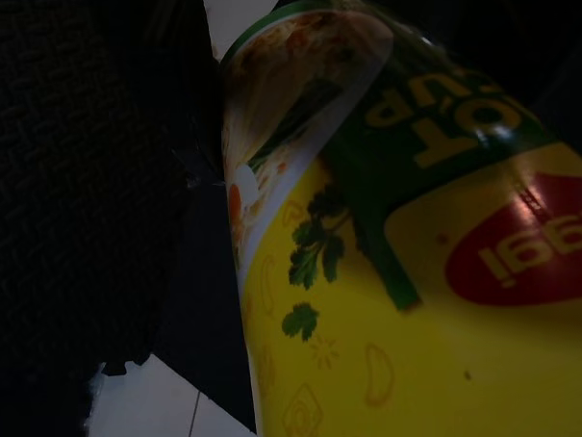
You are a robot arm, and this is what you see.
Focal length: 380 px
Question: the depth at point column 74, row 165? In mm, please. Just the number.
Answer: 463

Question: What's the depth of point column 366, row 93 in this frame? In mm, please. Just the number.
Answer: 62

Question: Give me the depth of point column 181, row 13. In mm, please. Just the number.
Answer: 61

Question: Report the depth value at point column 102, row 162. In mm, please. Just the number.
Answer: 498

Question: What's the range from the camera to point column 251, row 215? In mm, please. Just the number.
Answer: 67

